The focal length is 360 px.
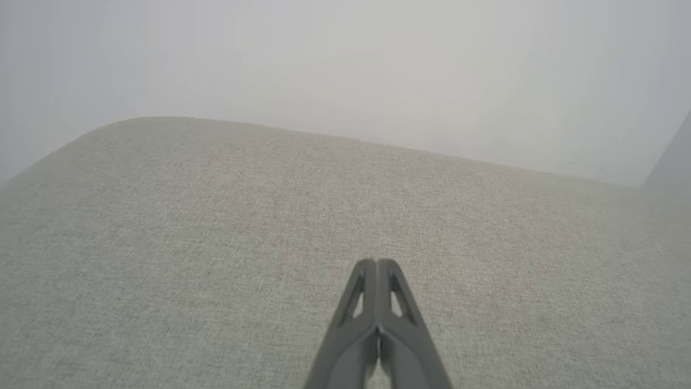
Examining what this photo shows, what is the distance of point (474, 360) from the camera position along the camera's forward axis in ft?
0.640

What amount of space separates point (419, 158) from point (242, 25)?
15.03 inches

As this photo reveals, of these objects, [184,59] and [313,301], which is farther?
[184,59]

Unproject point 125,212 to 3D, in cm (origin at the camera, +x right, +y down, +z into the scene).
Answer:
(-16.9, 1.4, 29.1)

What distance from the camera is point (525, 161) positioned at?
66.1 cm

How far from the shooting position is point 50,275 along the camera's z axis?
0.767 feet

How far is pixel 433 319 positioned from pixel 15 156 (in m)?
0.931

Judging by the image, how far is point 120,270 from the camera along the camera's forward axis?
237 mm

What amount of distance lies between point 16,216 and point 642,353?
45.5cm

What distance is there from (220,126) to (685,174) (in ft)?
2.610

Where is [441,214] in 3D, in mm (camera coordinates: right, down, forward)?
(85, 17, 310)

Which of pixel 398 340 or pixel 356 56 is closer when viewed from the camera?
pixel 398 340

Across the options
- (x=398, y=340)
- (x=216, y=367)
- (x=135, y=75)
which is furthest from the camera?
(x=135, y=75)

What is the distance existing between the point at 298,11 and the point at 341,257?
464mm

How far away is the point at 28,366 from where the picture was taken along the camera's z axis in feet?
0.602

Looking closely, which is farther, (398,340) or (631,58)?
(631,58)

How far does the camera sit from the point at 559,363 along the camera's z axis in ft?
0.644

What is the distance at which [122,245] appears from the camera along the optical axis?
0.258m

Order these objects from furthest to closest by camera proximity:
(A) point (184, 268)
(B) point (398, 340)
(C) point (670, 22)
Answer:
(C) point (670, 22) > (A) point (184, 268) > (B) point (398, 340)

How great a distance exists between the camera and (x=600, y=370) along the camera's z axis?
194 mm

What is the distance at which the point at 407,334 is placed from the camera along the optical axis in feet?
0.240

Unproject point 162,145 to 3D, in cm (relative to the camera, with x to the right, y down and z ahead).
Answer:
(-19.1, -5.1, 39.9)

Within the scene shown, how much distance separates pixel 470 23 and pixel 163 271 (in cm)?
54.6
